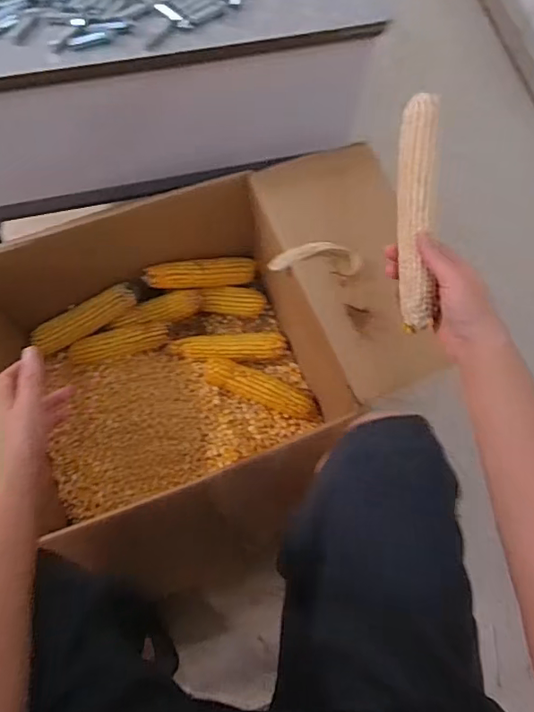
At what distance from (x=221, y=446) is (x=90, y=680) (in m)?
0.456

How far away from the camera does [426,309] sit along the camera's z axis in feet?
1.630

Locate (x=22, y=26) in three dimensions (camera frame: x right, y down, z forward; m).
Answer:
(-0.305, -0.411, 0.659)

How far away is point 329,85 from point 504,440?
825mm

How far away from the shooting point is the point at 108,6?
26.19 inches

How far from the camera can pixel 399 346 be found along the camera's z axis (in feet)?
2.442

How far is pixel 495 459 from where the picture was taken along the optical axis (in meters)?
0.434

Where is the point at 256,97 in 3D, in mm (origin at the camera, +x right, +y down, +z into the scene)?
(-19, -483, 988)

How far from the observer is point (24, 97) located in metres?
0.786

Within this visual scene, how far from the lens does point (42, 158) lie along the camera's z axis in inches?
33.95

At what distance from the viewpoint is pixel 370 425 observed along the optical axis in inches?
19.07

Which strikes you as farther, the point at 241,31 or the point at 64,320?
the point at 64,320

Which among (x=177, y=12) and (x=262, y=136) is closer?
(x=177, y=12)

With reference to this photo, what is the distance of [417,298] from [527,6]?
109.2 cm

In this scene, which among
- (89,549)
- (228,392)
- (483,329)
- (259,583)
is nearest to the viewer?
(483,329)

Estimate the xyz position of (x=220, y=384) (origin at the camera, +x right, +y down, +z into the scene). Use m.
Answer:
(-0.080, 0.049, 0.919)

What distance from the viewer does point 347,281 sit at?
766mm

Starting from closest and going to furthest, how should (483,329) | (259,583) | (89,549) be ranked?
1. (483,329)
2. (89,549)
3. (259,583)

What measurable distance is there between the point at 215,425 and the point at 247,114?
58.7cm

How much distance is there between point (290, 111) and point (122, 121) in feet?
1.072

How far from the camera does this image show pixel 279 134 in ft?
3.424

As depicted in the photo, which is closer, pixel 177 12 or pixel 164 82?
pixel 177 12

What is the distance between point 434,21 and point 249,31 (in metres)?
1.124
